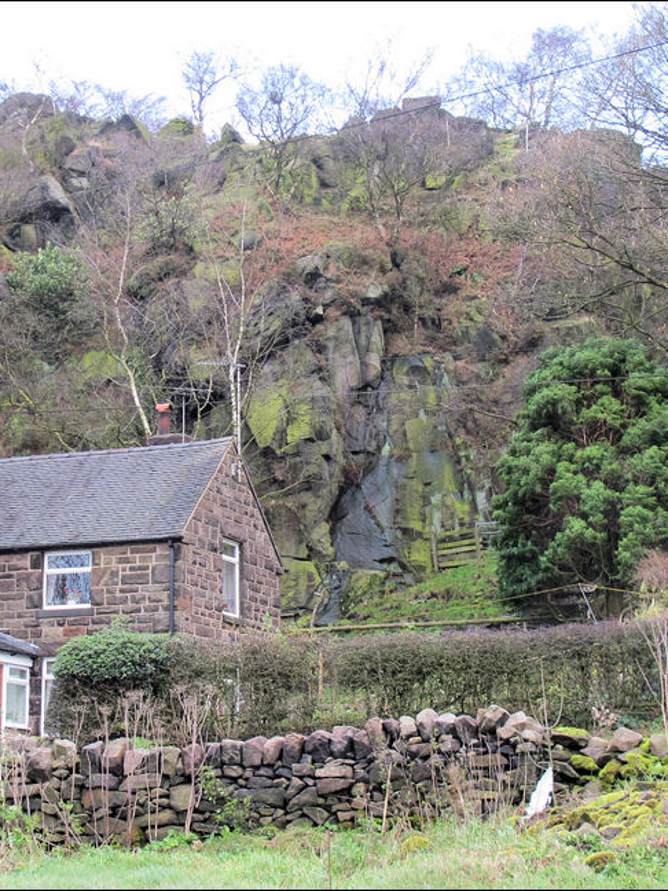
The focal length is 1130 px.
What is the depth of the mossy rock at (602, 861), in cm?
999.2
